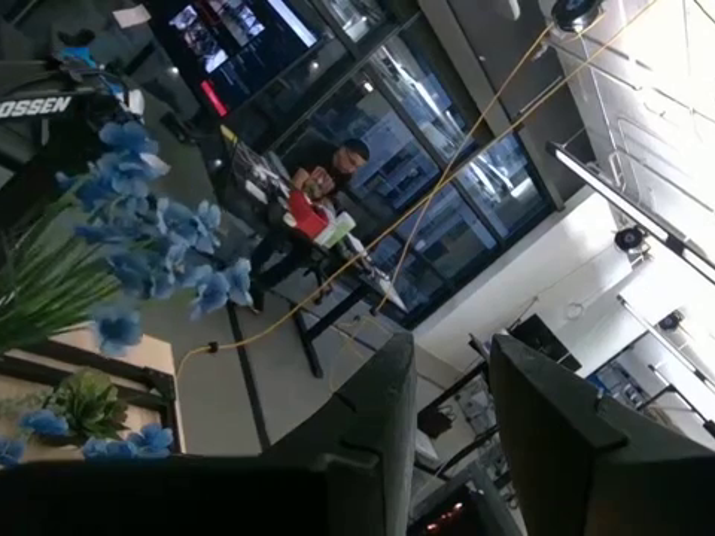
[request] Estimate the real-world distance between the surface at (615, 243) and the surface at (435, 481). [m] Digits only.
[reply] 3.031
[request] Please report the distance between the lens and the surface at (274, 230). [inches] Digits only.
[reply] 101.7
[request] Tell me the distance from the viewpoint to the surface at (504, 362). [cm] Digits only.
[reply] 8.9
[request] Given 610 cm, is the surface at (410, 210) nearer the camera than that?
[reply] Yes
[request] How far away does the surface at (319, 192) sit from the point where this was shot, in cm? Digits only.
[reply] 303.1
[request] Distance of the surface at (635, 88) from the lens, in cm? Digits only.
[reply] 312.9
